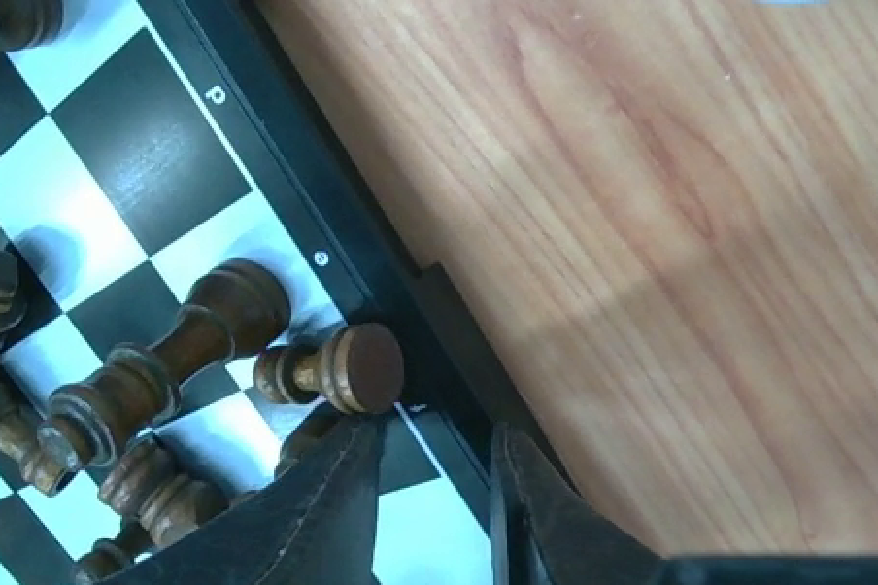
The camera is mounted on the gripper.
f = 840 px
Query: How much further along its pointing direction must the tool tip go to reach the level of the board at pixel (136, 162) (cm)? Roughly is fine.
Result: 4 cm
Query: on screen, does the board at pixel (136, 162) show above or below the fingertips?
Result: above
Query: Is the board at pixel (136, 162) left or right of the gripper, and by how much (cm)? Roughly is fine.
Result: 5 cm left
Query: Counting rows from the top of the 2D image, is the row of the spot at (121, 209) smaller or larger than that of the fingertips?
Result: smaller
